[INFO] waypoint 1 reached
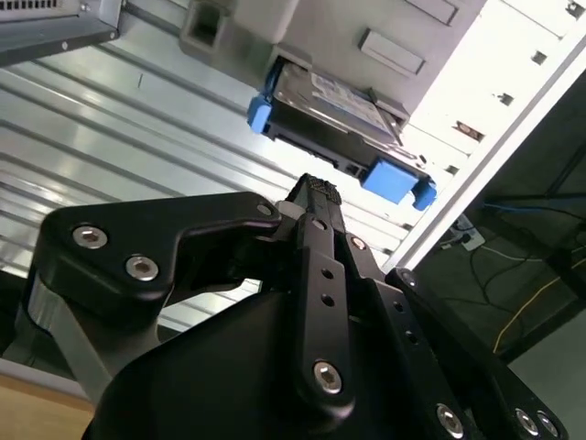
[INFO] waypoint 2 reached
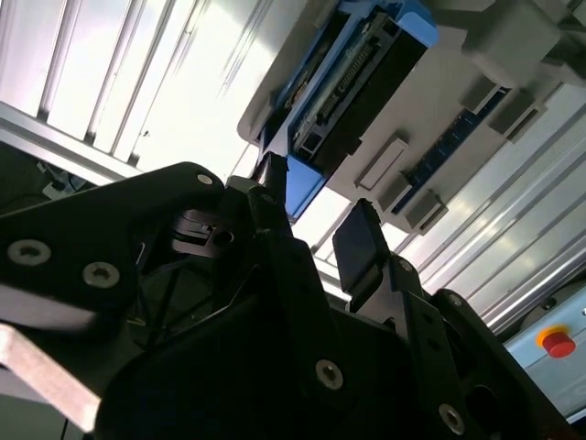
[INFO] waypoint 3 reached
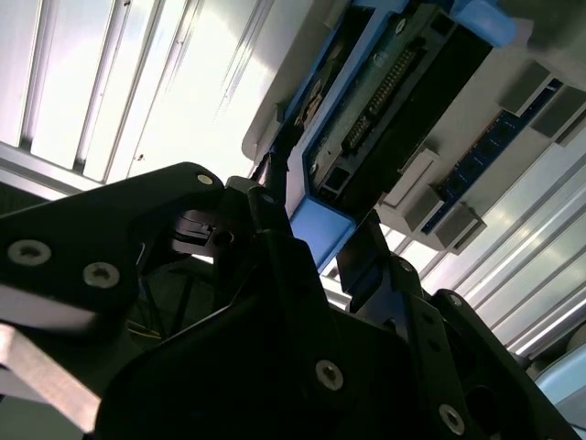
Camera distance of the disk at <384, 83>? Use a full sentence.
The range from the camera to the disk at <384, 83> is 11.3 cm.
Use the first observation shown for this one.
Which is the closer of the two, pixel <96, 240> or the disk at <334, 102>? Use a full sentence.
From the camera's viewpoint, the closer of pixel <96, 240> and the disk at <334, 102> is pixel <96, 240>.
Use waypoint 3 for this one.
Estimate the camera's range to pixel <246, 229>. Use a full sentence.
Pixel <246, 229> has a depth from the camera of 11.0 cm.
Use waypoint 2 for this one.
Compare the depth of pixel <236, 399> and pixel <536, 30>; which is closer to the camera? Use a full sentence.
Of pixel <236, 399> and pixel <536, 30>, the camera is closer to pixel <236, 399>.
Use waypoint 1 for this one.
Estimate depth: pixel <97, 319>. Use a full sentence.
The depth of pixel <97, 319> is 7.1 cm.
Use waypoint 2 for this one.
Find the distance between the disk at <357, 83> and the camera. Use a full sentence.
The picture puts the disk at <357, 83> at a depth of 15.1 cm.
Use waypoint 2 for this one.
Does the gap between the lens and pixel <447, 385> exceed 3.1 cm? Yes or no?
yes
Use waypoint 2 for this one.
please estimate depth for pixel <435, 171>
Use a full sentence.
Along the camera's viewing axis, pixel <435, 171> is 30.7 cm out.
